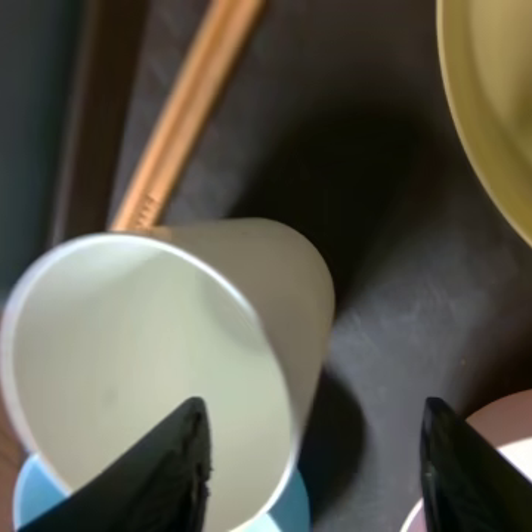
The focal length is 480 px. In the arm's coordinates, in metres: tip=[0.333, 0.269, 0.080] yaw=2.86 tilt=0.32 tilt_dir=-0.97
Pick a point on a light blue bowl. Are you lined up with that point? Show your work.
Light blue bowl: at (39, 495)
Going straight down, the gripper lands at: (320, 411)
Error right in the image ≈ -0.124 m
Error up in the image ≈ -0.079 m
Image right, in the arm's axes = (cos(yaw), sin(yaw)) = (cos(2.86), sin(2.86)) = (-0.961, 0.278)
Image up, in the arm's axes = (-sin(yaw), cos(yaw)) = (-0.278, -0.961)
Move = error right × image right + error up × image up = -0.124 × (-0.961, 0.278) + (-0.079) × (-0.278, -0.961) = (0.141, 0.041) m
Goal = tip + move = (0.333, 0.269) + (0.141, 0.041) = (0.474, 0.310) m
Distance to move = √(0.141² + 0.041²) = 0.147 m
Lined up (within 0.02 m)? 0.147 ≥ 0.02, so no
